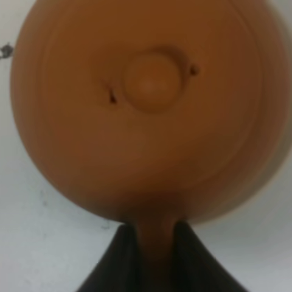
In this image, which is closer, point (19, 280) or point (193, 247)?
point (193, 247)

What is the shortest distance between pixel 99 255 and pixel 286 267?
0.078 meters

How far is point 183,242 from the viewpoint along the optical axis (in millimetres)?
101

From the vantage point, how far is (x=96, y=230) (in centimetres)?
16.0

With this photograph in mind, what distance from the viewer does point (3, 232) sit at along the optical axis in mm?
163

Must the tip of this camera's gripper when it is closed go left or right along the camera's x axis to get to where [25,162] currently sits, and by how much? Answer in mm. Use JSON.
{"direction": "left", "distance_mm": 55}

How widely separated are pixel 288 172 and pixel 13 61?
4.94 inches

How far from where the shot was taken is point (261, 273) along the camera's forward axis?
15.4 centimetres

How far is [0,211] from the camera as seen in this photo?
163 mm

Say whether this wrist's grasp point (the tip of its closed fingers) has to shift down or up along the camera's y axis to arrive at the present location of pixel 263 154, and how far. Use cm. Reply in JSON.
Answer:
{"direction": "up", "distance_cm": 2.8}

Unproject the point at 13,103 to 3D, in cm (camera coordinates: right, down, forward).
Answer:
(-5.7, -1.8, 15.7)

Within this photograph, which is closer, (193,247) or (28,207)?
(193,247)

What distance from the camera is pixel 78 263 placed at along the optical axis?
160mm

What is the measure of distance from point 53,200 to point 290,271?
10.4cm

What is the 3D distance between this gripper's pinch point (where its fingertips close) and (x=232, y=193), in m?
0.047

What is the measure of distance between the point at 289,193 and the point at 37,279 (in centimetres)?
11.4

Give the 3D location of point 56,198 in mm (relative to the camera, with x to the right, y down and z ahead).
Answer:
(-39, 23, 161)

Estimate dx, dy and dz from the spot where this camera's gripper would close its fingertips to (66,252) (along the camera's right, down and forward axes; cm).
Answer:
(-3.6, 1.5, 4.1)

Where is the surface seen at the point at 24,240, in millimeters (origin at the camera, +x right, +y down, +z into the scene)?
(-54, 42, 162)

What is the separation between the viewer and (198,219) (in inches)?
6.02

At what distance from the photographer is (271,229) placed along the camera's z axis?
0.154 m

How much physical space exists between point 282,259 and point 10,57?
0.145 m

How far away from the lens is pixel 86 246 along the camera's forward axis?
0.524 feet

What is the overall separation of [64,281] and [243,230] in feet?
0.264

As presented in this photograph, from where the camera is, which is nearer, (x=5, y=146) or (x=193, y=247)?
(x=193, y=247)
